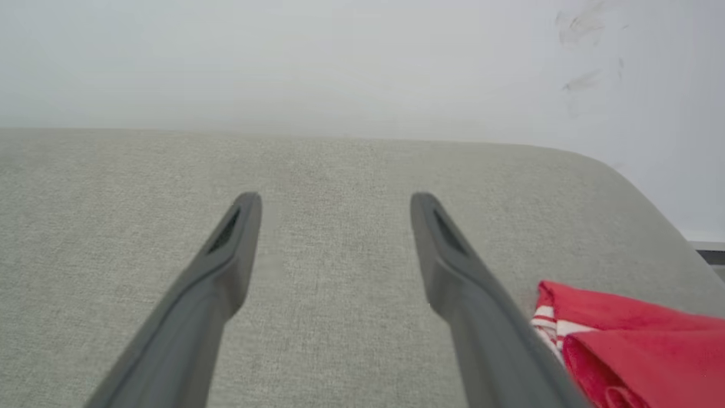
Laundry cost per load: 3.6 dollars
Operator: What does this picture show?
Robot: Two grey gripper fingers reach over a grey, fabric-like surface with a red and white cloth item at the lower right and a scuffed white wall behind.
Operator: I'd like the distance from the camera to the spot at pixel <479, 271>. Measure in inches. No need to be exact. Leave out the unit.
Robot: 3
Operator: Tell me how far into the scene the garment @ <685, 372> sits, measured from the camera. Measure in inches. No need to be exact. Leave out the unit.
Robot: 8
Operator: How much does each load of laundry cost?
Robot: 3.6 dollars
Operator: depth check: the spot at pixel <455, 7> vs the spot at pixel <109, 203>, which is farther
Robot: spot at pixel <455, 7>
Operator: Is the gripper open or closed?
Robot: Open
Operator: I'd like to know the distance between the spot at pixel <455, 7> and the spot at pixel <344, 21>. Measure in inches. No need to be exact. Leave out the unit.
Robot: 6
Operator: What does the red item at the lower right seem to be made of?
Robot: Soft fabric
